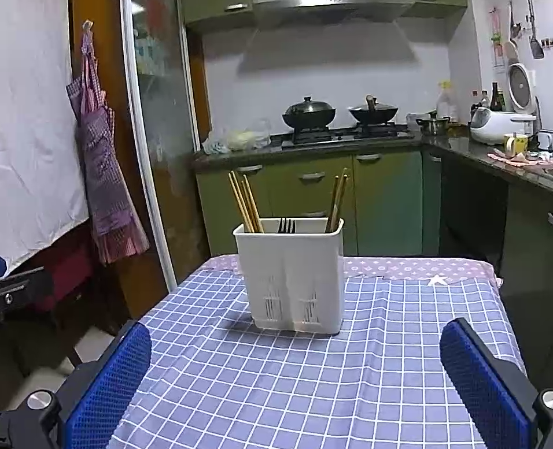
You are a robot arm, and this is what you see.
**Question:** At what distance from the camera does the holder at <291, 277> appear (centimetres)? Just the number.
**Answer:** 47.8

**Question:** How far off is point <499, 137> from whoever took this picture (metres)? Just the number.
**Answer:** 1.378

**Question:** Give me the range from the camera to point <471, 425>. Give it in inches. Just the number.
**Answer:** 11.5

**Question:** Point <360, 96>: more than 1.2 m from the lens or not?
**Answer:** yes

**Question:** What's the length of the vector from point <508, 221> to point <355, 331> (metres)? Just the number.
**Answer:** 0.862

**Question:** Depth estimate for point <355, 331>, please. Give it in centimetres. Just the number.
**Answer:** 49.2

